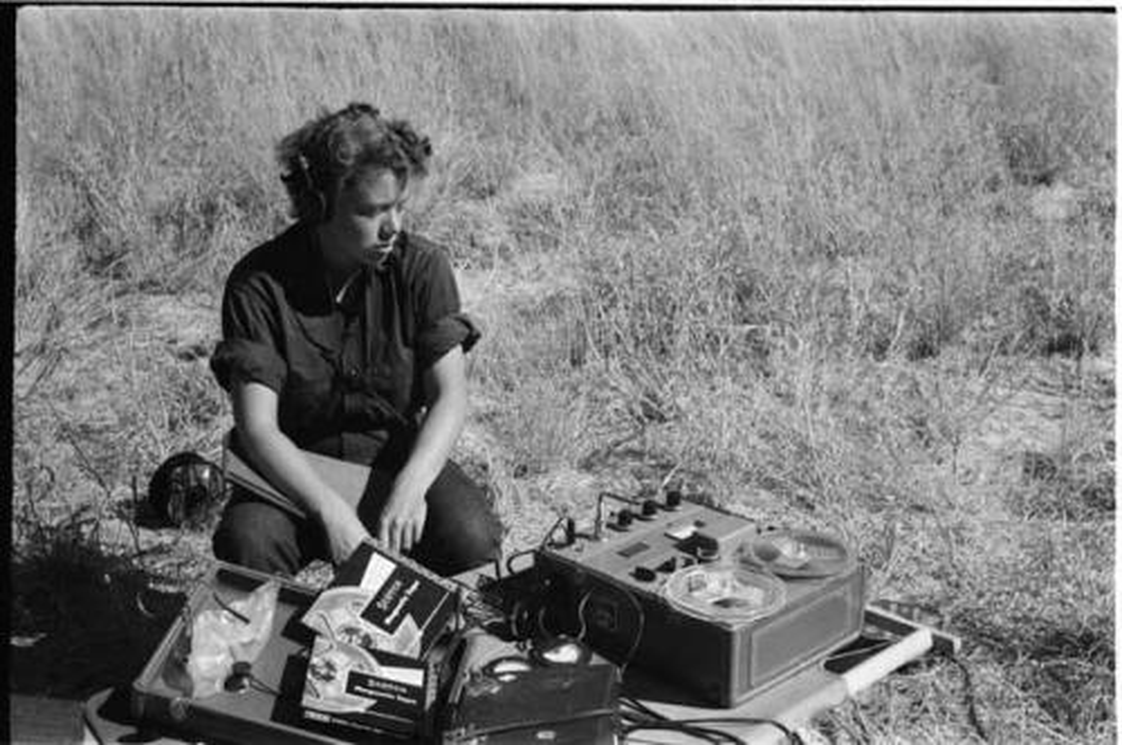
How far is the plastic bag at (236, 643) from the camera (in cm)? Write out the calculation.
Edge pixels: (278, 581), (193, 696)
Physical size ≈ 24.8 cm
Apparent size = sqrt((278 - 193)^2 + (696 - 581)^2) = 143 px
Focal length ≈ 1340 px
Distance from the camera = focal length * physical size / apparent size = 1340 * 24.8 / 143 = 232.4 cm
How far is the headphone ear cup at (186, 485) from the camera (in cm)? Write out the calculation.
Edge pixels: (146, 490), (227, 490)
Physical size ≈ 17.7 cm
Apparent size = 227 - 146 = 81 px
Distance from the camera = focal length * physical size / apparent size = 1340 * 17.7 / 81 = 292.8 cm
